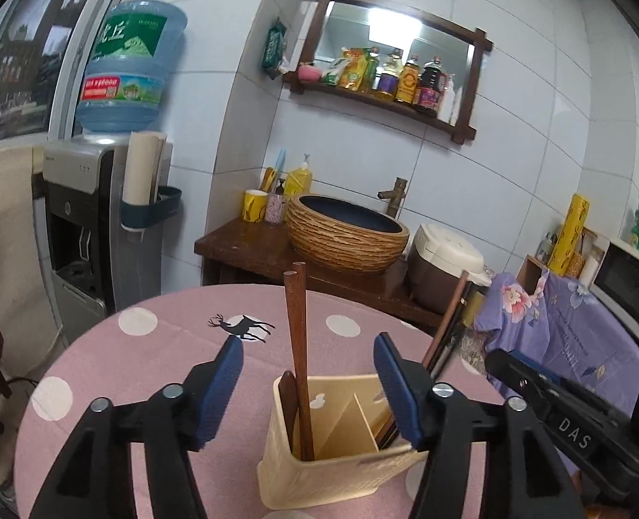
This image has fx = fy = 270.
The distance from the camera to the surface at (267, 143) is 102.7 centimetres.
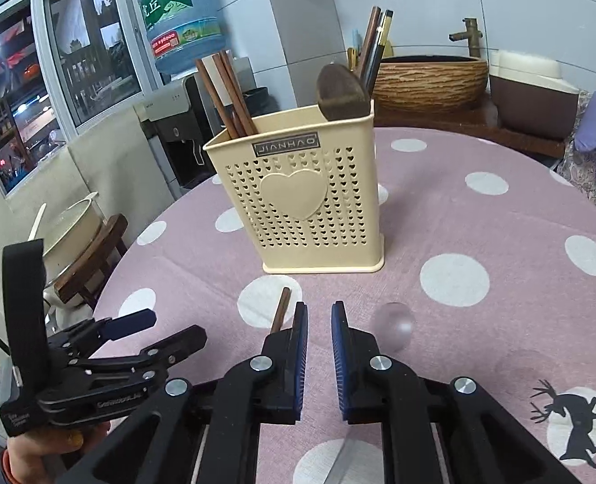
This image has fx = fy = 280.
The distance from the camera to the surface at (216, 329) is 26.7 centimetres.
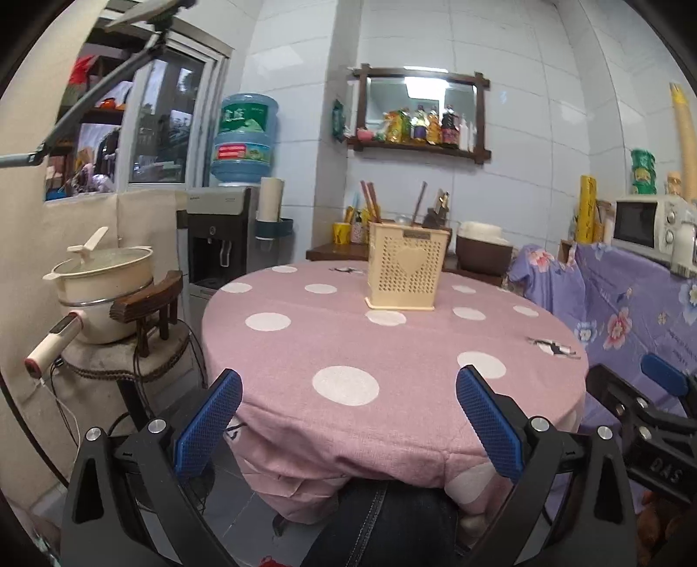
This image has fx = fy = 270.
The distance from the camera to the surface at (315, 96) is 96.1 centimetres.
